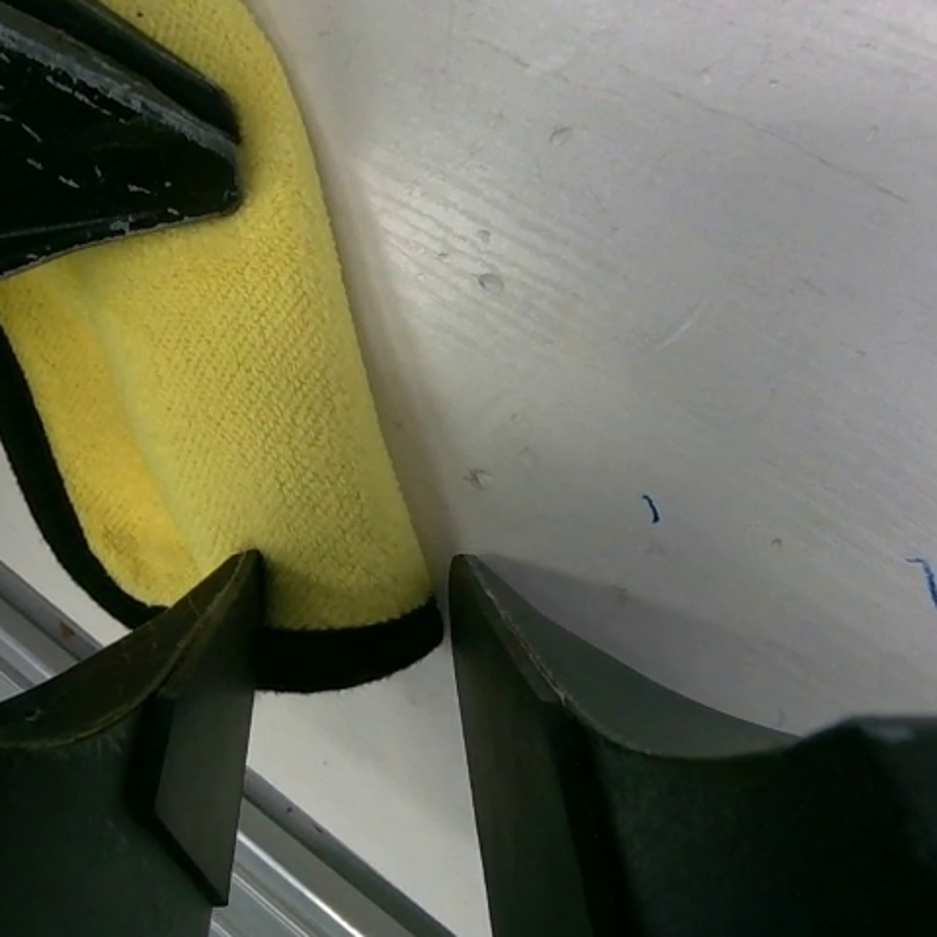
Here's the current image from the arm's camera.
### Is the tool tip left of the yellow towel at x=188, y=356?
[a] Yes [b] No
b

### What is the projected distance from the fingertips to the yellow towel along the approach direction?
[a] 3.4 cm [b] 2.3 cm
b

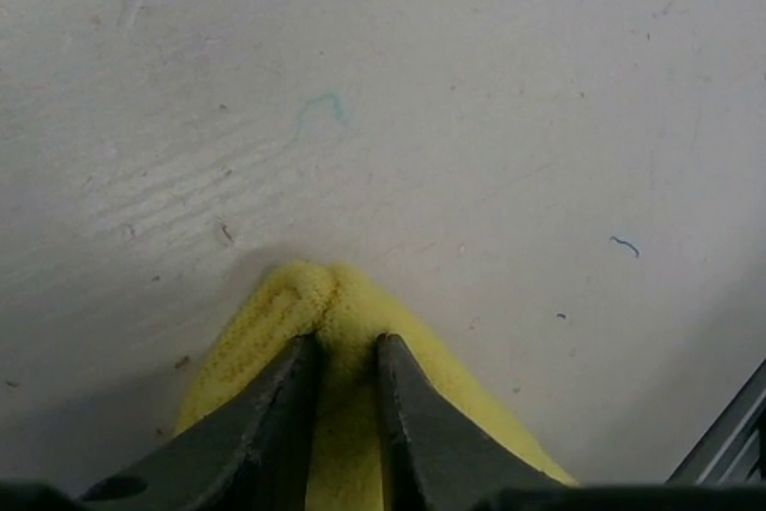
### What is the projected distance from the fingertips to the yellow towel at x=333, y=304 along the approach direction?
0.8 cm.

